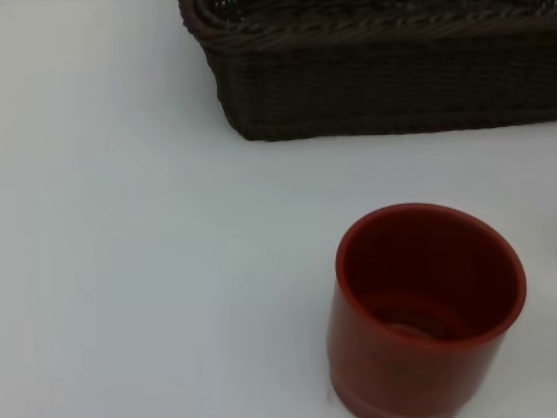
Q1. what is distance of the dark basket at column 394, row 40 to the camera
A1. Roughly 479 millimetres.

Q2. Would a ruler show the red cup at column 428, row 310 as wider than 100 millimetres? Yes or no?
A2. No.

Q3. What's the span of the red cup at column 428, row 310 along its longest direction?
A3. Roughly 116 millimetres.

